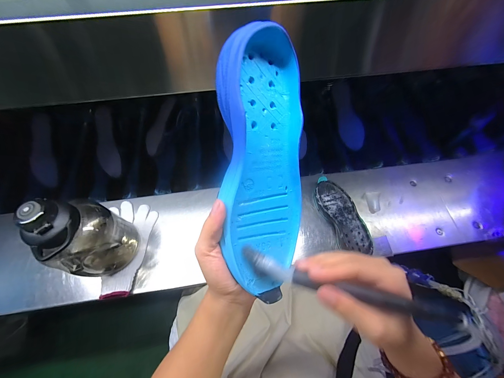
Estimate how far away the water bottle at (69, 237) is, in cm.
41.7
